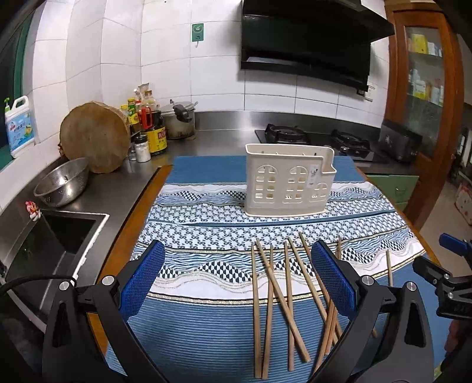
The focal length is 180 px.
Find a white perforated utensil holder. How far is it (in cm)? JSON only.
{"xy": [289, 180], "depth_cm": 34.5}
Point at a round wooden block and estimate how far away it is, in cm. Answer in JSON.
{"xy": [94, 129], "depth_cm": 50.3}
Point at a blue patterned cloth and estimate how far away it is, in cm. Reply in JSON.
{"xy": [192, 325], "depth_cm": 20.0}
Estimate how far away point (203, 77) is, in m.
0.93
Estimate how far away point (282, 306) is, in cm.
22.5
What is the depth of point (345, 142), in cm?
91.5
